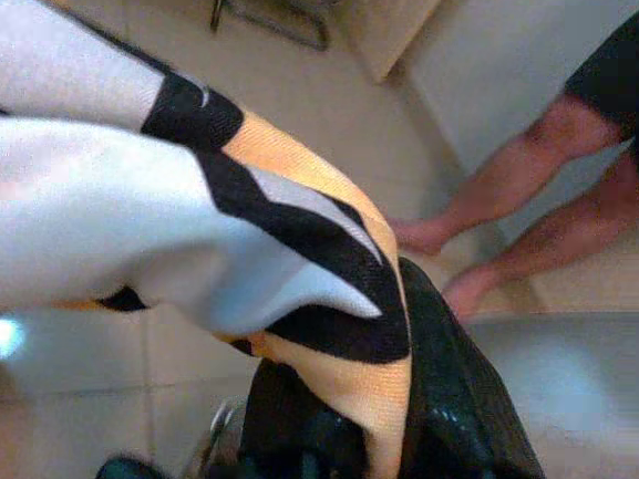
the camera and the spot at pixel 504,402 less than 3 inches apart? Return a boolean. true
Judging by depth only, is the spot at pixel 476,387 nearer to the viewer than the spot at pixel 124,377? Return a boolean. true
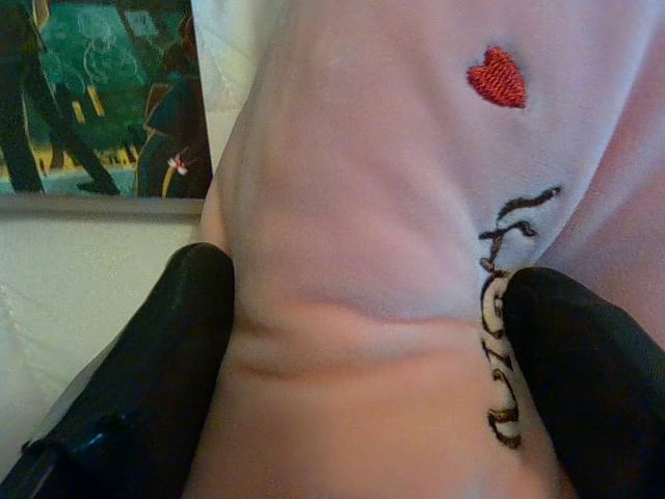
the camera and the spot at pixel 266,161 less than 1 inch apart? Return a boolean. false
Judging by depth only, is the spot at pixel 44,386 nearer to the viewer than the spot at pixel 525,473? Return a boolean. false
